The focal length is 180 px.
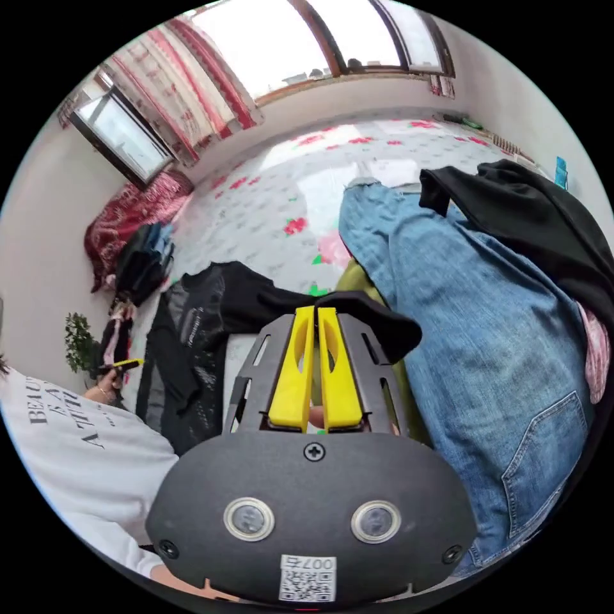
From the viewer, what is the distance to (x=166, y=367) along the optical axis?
18.25 inches

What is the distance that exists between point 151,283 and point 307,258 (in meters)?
0.840

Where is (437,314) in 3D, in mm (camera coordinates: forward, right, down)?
(225, 192, 2)

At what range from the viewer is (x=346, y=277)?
359 mm

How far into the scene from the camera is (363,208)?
16.66 inches

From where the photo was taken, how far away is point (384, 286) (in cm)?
30.5

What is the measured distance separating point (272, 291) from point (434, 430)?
40.1 centimetres

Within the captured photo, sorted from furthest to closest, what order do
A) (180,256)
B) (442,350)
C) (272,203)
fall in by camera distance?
(180,256) > (272,203) > (442,350)

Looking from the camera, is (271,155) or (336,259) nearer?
(336,259)

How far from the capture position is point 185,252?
2.454 feet

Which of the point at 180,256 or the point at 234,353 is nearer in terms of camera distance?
the point at 234,353

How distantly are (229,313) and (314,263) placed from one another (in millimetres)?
238

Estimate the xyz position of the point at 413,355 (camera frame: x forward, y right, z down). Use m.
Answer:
(0.227, 0.151, 0.060)

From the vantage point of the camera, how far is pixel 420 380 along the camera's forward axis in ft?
0.684

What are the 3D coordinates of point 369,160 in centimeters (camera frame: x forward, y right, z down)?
(52.9, 24.4, -59.9)

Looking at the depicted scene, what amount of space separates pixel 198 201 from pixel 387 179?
132.7 cm

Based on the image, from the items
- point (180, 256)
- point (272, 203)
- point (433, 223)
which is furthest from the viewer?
point (180, 256)

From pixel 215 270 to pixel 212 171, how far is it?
5.042 feet

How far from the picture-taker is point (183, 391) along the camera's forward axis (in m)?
0.398

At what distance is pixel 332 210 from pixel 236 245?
342mm

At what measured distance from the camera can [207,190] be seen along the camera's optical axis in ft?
3.582

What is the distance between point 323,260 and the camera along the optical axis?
40.8cm

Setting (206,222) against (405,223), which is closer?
(405,223)
